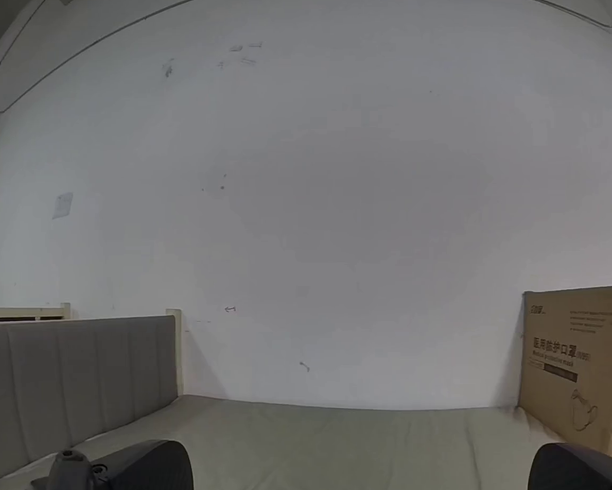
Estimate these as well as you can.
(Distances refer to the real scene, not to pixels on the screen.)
Input: How far is point (239, 462) from point (400, 427)?
Output: I get 0.549 meters.
Input: In terms of distance from the camera, by what margin does point (288, 397) exceed point (239, 462)?
Output: Looks like 0.510 meters.
Input: What depth would a depth sensor at the camera report for point (233, 136)?
Output: Approximately 1.433 meters.
Input: How far from point (233, 136) is point (482, 337)?
Output: Straight line: 1.461 meters.
